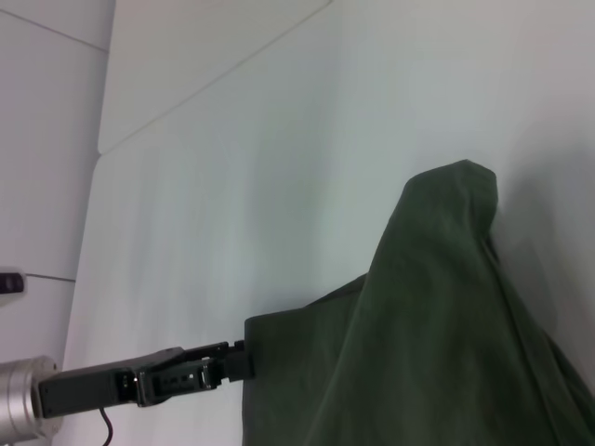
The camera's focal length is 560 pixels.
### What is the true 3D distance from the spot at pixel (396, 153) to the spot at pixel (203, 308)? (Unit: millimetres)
263

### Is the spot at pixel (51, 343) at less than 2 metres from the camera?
yes

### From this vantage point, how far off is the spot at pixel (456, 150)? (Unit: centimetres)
34.1

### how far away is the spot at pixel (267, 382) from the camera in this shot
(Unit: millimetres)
404

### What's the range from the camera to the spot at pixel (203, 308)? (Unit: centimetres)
54.4

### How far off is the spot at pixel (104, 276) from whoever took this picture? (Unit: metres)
0.794

